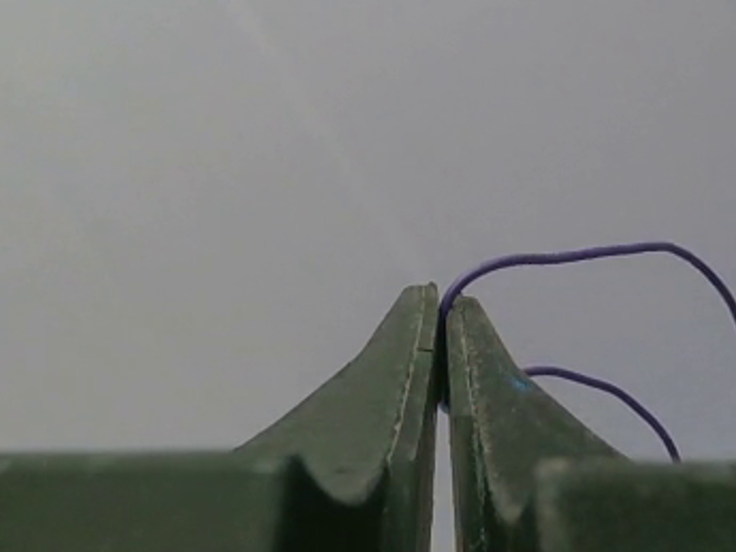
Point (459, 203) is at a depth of 0.58 meters.
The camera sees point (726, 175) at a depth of 0.55 meters.
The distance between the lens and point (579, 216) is 0.57 meters.
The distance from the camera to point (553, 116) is 0.56 meters.
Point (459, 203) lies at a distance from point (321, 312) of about 0.13 meters.
